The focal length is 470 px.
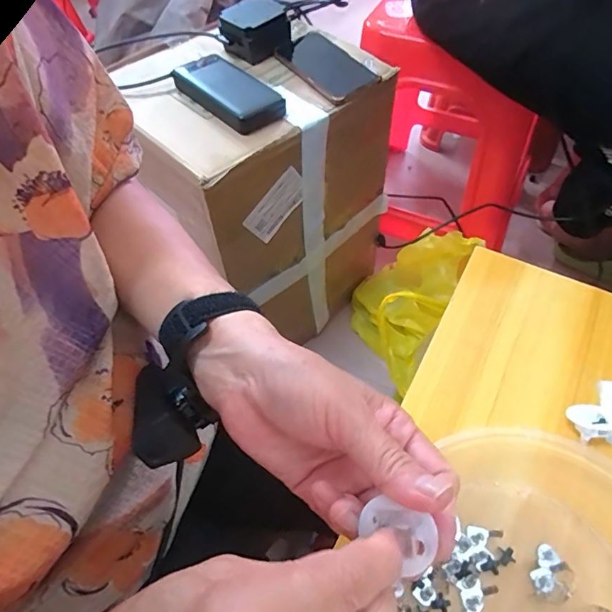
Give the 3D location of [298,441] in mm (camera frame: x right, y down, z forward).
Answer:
(-4, 67, 230)

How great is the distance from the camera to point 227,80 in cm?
59.7

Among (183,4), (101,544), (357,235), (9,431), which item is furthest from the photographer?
(183,4)

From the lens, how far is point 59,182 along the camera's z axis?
0.237m

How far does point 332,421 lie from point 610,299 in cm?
29.8

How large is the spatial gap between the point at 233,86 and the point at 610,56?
456 mm

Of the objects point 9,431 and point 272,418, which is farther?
point 9,431

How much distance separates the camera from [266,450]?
0.238m

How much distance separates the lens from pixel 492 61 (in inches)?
24.99

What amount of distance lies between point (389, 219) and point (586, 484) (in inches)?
28.07

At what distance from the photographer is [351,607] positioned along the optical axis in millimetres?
158

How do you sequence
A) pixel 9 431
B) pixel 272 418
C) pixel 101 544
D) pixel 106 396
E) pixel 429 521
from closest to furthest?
pixel 429 521, pixel 272 418, pixel 9 431, pixel 106 396, pixel 101 544

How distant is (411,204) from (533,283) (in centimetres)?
55.2

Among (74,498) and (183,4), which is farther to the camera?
(183,4)

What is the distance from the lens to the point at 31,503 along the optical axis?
0.255 m

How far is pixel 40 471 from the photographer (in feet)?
0.858

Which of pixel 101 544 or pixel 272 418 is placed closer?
pixel 272 418

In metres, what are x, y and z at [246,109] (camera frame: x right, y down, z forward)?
(-0.073, -0.238, 0.567)

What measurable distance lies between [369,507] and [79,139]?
0.255 m

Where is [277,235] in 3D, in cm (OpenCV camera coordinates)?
(-4.1, -10.2, 67.4)

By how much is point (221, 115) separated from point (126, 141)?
26.6 cm

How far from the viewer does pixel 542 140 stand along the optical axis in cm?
109.5

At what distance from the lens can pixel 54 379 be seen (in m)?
0.259
